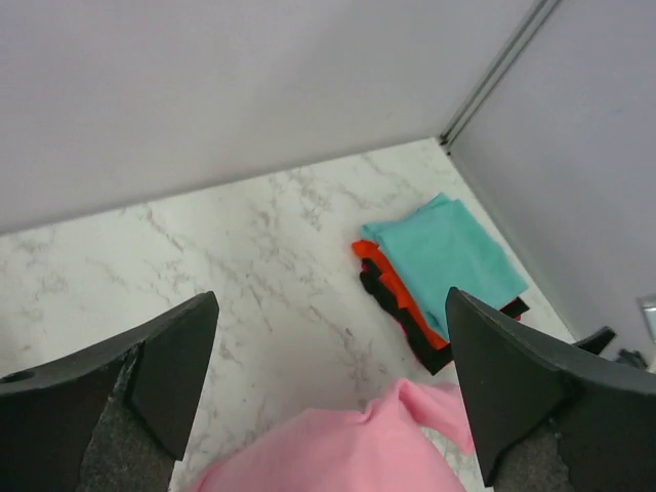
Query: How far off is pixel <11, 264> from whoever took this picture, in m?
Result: 0.541
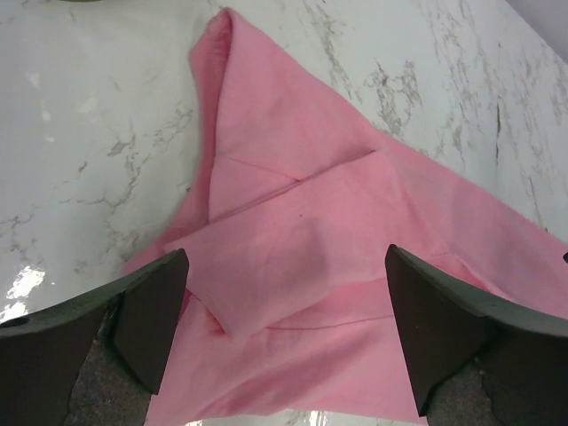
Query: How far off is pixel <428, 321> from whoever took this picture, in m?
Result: 0.105
